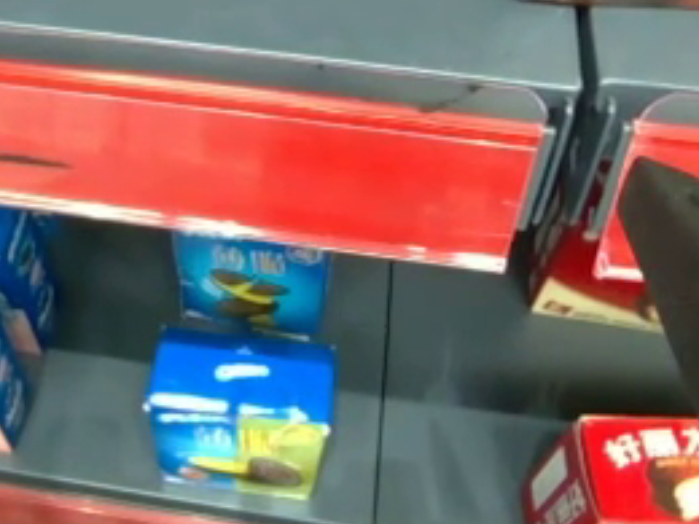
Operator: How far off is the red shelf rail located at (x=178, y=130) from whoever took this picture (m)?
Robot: 0.209 meters.
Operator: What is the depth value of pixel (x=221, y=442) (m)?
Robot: 0.473 meters.
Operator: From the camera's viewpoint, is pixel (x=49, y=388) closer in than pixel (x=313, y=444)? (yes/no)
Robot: No.
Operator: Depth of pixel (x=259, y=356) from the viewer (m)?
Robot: 0.452 meters.
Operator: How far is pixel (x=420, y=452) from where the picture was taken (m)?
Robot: 0.563 meters.
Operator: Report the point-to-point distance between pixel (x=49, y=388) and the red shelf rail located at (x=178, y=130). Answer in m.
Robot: 0.387 meters.
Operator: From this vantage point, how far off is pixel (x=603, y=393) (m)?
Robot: 0.593 meters.
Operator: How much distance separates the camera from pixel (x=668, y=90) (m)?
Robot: 0.212 meters.
